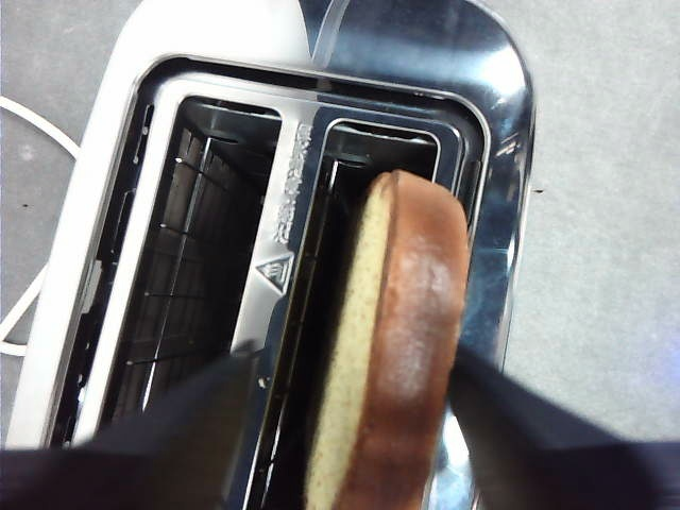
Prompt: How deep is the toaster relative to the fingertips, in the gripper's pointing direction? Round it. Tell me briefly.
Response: Still 3 inches.

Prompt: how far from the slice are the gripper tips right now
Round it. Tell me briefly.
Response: Around 1 inch, I'd say.

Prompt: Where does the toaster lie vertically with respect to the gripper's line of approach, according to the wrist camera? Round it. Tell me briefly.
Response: 2 inches up relative to the gripper axis.

